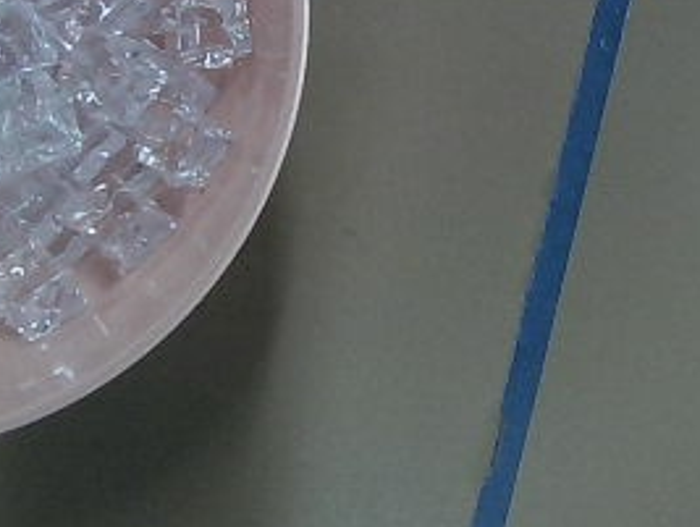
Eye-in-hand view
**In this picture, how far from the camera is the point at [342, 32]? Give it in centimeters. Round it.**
Maybe 37 centimeters.

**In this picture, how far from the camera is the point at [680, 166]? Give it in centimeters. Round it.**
Maybe 37 centimeters.

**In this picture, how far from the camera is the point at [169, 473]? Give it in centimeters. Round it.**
Maybe 39 centimeters.

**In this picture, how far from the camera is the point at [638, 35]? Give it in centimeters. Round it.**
Maybe 36 centimeters.

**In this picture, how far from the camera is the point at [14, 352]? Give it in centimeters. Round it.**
Maybe 34 centimeters.

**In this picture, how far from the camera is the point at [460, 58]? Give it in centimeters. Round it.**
Maybe 37 centimeters.

